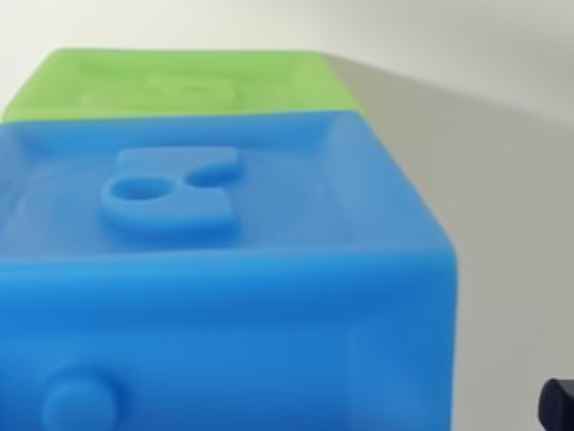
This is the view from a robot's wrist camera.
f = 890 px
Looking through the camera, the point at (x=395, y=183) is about 0.103 metres away.
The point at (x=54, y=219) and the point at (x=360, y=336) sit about 0.034 metres from each other.
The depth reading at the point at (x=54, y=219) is 0.093 metres.
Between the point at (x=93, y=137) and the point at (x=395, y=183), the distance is 0.042 metres.
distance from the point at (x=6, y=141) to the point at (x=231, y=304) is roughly 0.050 metres
